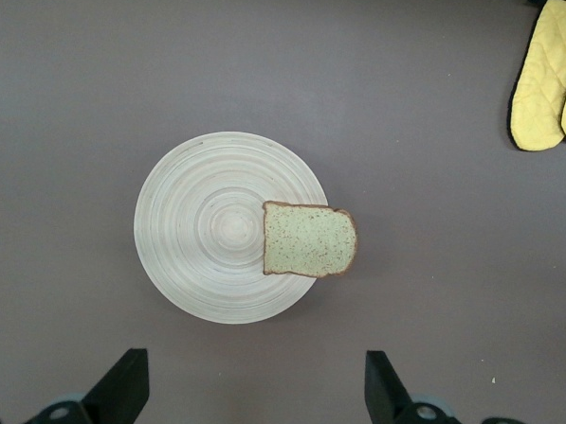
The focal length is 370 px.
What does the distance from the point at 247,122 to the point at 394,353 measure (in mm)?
460

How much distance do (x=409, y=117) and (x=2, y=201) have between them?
65.6cm

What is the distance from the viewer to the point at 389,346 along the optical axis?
2.052 ft

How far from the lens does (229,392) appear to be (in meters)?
0.627

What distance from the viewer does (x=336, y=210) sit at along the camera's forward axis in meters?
0.535

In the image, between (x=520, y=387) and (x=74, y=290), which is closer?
(x=74, y=290)

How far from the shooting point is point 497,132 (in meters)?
0.587

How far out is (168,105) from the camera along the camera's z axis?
566 millimetres

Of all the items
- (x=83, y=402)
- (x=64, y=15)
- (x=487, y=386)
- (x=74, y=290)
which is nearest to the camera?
(x=83, y=402)

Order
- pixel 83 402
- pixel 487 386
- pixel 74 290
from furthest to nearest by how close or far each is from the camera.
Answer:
pixel 487 386 → pixel 74 290 → pixel 83 402

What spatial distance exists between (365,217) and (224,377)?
36.3 centimetres

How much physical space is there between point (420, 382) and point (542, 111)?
0.491 metres

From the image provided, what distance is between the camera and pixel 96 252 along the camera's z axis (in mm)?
590

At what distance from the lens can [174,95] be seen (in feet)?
1.851

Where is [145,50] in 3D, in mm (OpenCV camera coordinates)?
(-207, -244, 555)

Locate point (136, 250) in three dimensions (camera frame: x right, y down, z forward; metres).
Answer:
(-0.238, 0.062, 0.593)

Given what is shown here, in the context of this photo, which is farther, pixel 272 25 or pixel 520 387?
pixel 520 387

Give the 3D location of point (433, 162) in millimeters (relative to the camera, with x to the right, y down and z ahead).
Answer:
(242, -80, 589)

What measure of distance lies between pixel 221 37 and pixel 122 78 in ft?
0.532

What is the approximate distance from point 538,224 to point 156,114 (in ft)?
2.116

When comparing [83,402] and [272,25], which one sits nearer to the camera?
[83,402]

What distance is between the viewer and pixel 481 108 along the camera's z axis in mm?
581

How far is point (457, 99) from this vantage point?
578mm
